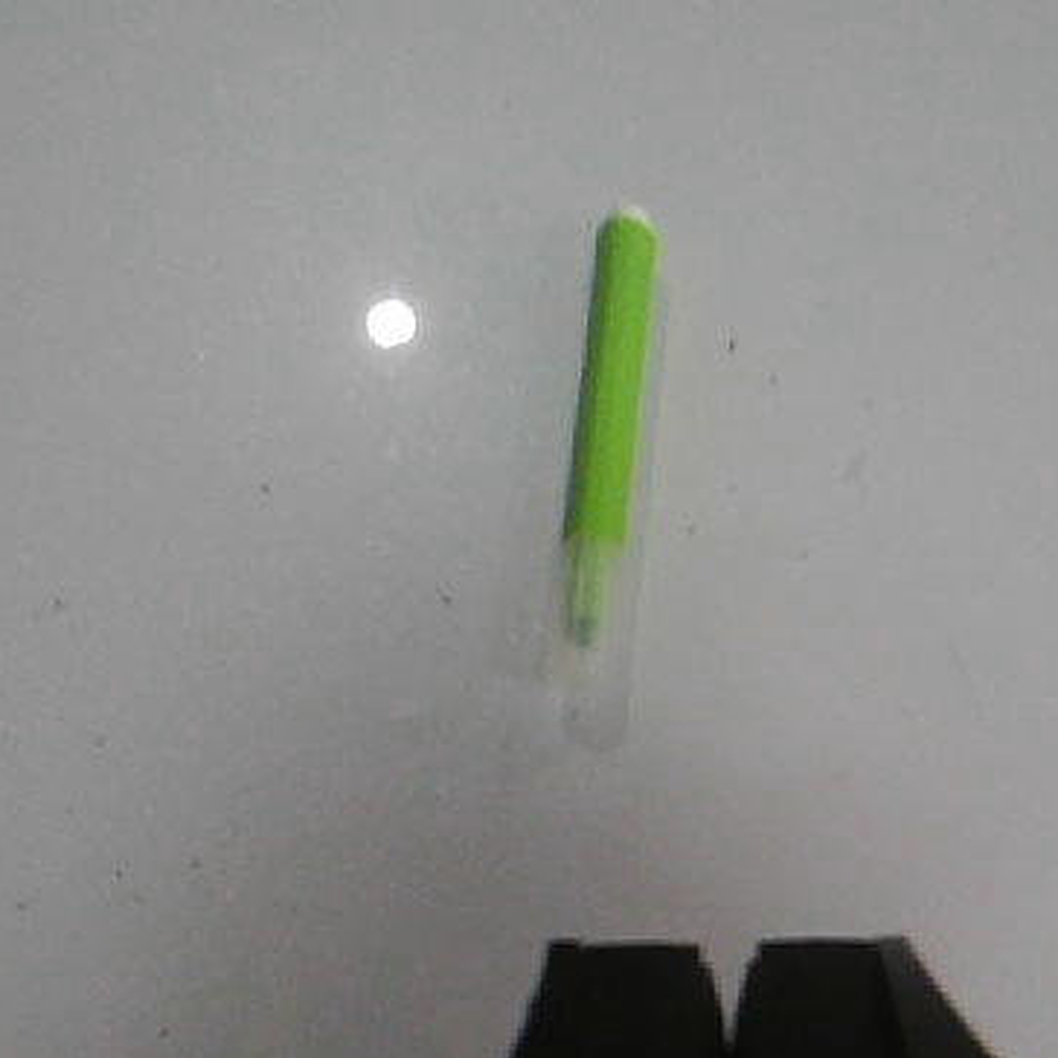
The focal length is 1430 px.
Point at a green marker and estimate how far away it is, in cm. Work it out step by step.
Location: (594, 536)
Edge pixels: (583, 650), (633, 208)
Span in pixels = sqrt((633 - 583)^2 + (650 - 208)^2) = 445 px
Physical span: about 12.0 cm
Distance = focal length * physical span / span in pixels = 1430 * 12.0 / 445 = 38.6 cm
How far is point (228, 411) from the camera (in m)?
0.370
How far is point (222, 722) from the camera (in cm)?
34.5
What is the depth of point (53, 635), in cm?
35.0
